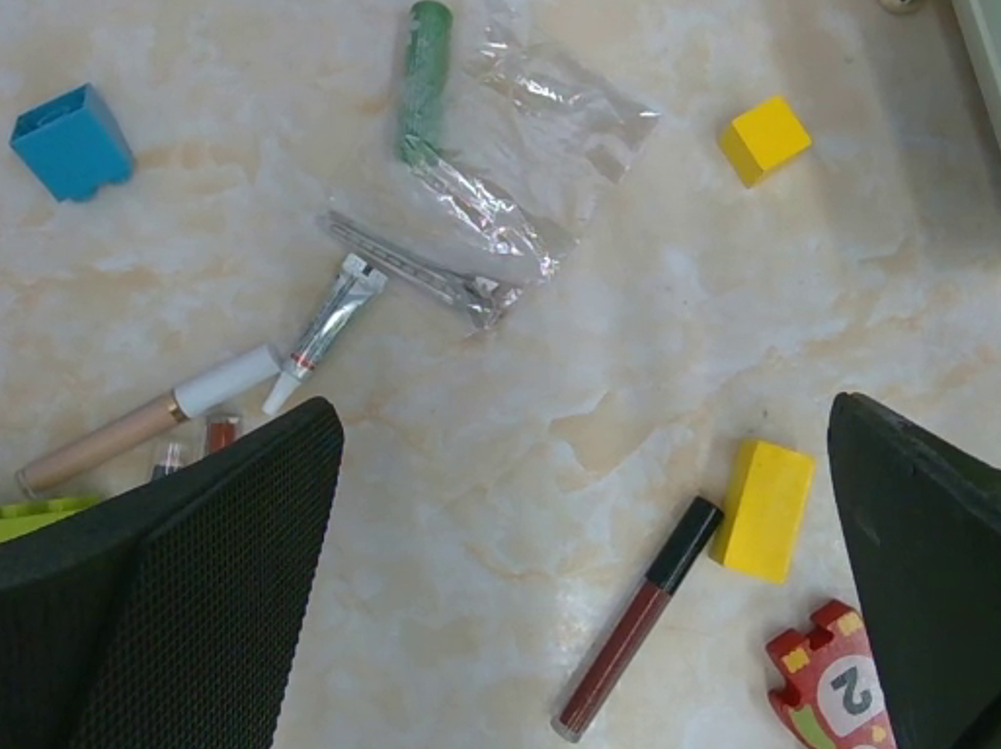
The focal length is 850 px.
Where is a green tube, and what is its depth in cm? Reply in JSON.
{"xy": [428, 14], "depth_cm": 35.2}
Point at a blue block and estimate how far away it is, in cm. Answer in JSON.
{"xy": [73, 151], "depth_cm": 32.5}
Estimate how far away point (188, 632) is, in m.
0.090
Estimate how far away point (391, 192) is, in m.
0.354
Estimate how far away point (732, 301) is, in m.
0.358
